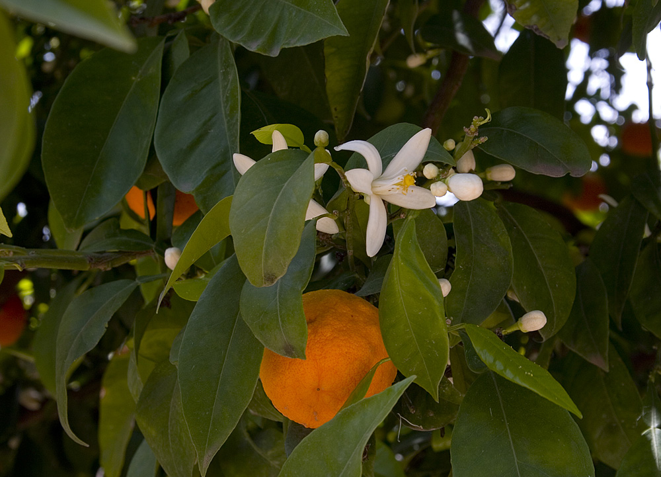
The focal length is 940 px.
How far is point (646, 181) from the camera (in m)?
0.538
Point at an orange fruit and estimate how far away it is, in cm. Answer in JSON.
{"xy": [328, 358], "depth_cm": 38.2}
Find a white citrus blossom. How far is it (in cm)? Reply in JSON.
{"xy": [388, 184], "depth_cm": 36.1}
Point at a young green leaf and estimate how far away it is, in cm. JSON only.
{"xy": [413, 313], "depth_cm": 36.4}
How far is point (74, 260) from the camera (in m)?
0.470
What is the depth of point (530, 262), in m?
0.472
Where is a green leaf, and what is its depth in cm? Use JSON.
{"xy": [101, 130], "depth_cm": 49.2}
